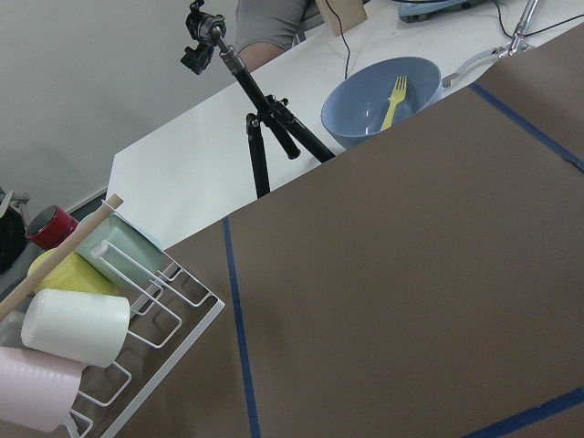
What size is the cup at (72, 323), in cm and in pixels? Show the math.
Real span ≈ 9.5 cm
Edge pixels: (26, 315), (125, 334)
Apparent span = √((125 - 26)² + (334 - 315)²) = 101 px
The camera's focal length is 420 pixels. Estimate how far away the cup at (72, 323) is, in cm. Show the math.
Depth = focal length · real span / apparent span = 420 · 9.5 / 101 = 39.5 cm
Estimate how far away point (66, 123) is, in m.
2.329
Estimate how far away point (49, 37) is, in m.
2.050
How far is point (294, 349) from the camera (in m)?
0.441
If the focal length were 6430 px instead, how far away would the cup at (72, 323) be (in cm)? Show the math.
Depth = focal length · real span / apparent span = 6430 · 9.5 / 101 = 604.8 cm
